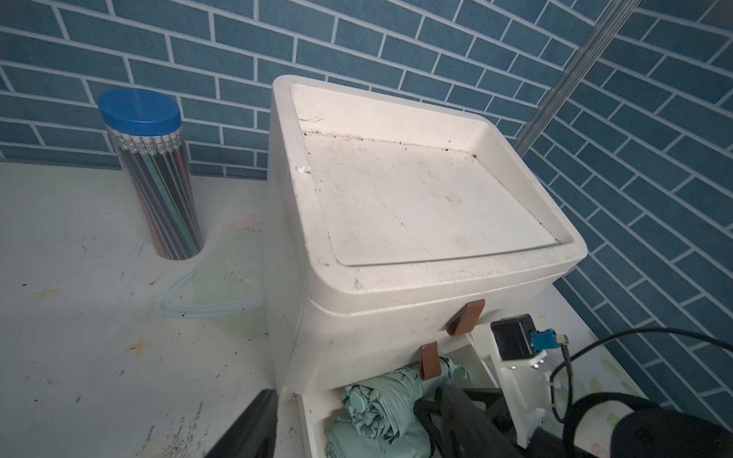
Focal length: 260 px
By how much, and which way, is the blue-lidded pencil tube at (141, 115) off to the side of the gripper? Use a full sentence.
The left/right gap between the gripper fingers and the blue-lidded pencil tube measures 217 millimetres left.
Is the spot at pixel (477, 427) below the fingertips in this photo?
Yes.
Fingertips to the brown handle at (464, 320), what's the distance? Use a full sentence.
The gap from the gripper tips to the brown handle at (464, 320) is around 145 millimetres.
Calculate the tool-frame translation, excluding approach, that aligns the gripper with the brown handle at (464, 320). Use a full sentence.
The sideways and vertical offset from the gripper's axis to the brown handle at (464, 320) is 87 millimetres right and 59 millimetres down.
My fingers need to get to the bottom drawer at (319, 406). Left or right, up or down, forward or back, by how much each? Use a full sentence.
The three-part move needed to put the fingertips on the bottom drawer is 47 millimetres left, 215 millimetres down and 134 millimetres forward.
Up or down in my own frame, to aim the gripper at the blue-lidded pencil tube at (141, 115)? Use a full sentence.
In the gripper frame, the vertical direction toward the blue-lidded pencil tube at (141, 115) is up.
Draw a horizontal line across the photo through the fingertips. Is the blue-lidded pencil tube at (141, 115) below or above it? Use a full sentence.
The blue-lidded pencil tube at (141, 115) appears above the fingertips in the photo.
